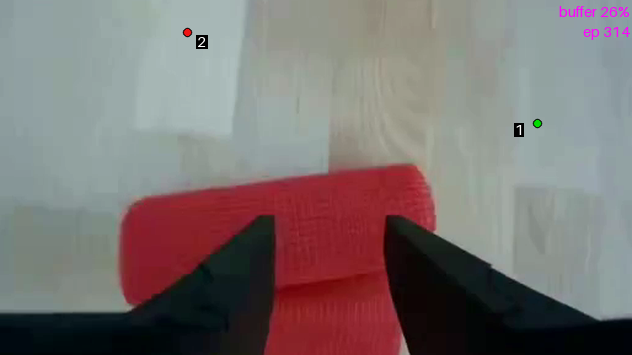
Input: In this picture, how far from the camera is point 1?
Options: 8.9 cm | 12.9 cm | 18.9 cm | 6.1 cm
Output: 18.9 cm
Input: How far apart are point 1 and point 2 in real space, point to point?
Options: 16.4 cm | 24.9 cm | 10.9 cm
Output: 16.4 cm
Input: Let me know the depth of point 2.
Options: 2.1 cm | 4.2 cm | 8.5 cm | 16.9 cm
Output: 16.9 cm
